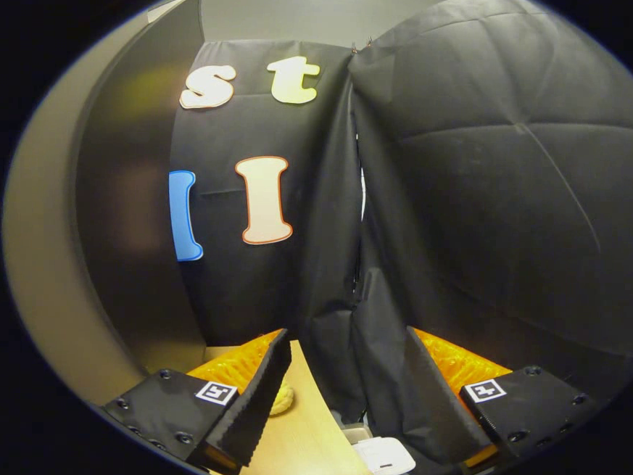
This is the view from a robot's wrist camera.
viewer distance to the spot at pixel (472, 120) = 30.4 centimeters
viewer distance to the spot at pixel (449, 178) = 38.9 centimeters
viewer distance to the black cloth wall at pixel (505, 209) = 28.4 centimeters
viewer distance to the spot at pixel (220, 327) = 72.3 centimeters
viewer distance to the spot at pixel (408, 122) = 46.5 centimeters
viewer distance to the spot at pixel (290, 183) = 71.9 centimeters
